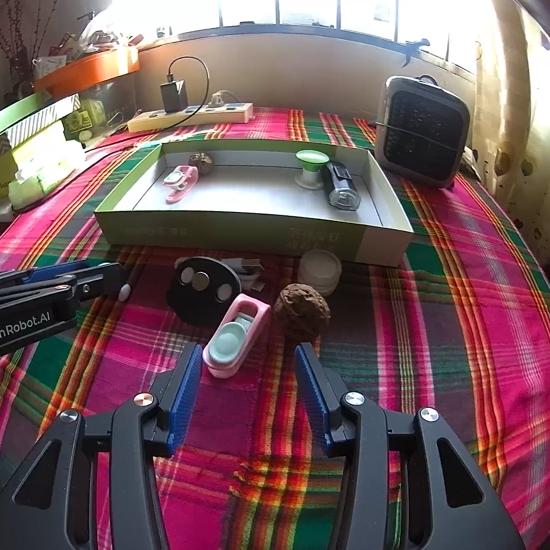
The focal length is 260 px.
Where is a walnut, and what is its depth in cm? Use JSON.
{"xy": [303, 313], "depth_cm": 13.0}
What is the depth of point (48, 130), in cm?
33.0
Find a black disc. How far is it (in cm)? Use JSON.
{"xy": [204, 288], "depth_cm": 14.6}
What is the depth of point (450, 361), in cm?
12.6
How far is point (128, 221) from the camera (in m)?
0.181
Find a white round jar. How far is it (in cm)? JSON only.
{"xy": [320, 267], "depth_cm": 15.8}
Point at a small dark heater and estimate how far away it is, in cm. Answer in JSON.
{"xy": [424, 129], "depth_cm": 20.9}
